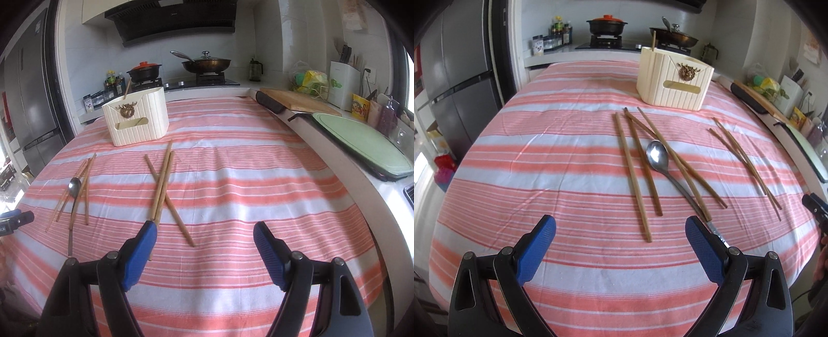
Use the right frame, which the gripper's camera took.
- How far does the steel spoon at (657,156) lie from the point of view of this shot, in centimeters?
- Looks like 21.2 centimeters.
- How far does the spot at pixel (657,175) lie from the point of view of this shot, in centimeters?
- Looks like 20.9 centimeters.
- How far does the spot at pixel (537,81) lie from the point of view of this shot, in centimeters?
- Looks like 41.4 centimeters.
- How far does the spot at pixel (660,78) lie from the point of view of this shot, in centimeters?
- Looks like 28.8 centimeters.
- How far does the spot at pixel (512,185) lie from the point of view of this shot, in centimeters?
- Looks like 17.5 centimeters.
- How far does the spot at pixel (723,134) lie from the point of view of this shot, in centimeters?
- Looks like 30.2 centimeters.
